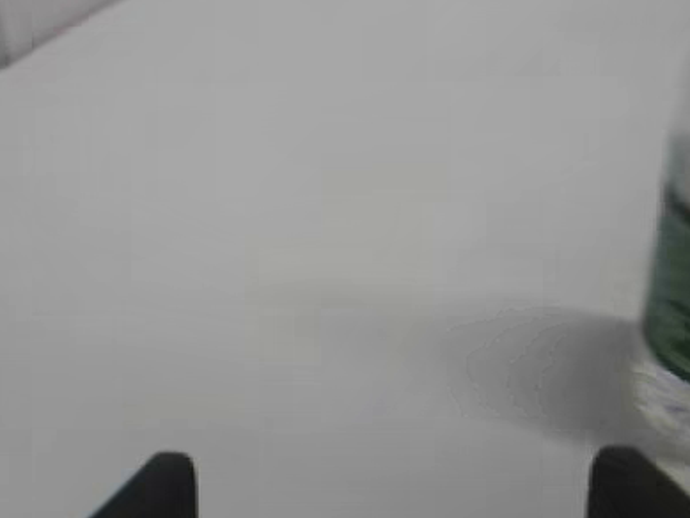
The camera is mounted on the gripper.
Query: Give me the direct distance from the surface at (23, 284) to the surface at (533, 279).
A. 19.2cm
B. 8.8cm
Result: A
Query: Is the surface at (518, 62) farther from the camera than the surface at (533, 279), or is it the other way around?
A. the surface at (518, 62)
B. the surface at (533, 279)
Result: A
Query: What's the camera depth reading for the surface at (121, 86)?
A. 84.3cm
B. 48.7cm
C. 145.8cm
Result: B
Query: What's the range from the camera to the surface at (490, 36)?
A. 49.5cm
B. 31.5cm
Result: A
